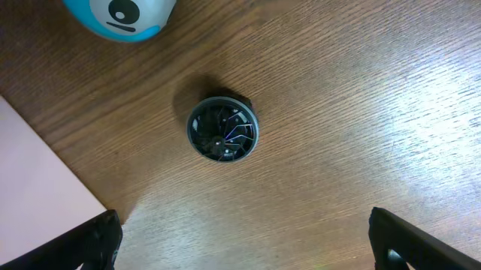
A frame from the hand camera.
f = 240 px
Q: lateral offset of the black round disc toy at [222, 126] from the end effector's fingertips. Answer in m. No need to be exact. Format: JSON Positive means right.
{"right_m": -0.01}

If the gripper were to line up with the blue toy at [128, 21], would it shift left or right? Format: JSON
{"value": "left"}

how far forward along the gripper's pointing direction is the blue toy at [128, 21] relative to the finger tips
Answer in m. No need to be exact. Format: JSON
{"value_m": 0.06}

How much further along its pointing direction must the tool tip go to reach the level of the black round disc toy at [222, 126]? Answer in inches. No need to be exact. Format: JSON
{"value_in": 3}

